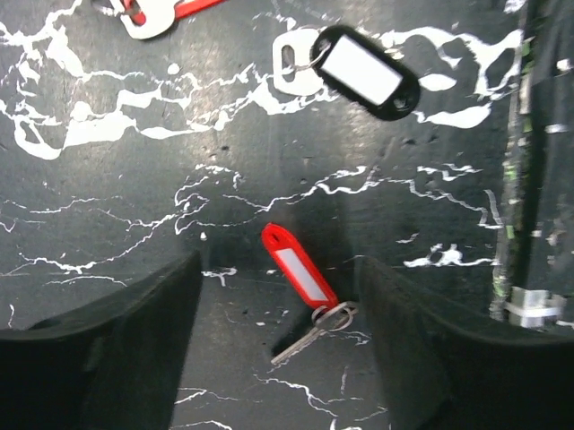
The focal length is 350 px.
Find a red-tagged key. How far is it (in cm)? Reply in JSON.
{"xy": [280, 242], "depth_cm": 15.6}
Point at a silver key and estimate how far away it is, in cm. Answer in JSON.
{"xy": [335, 320], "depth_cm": 16.3}
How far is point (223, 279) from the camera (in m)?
0.16
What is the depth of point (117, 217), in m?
0.16
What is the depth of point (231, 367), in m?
0.17
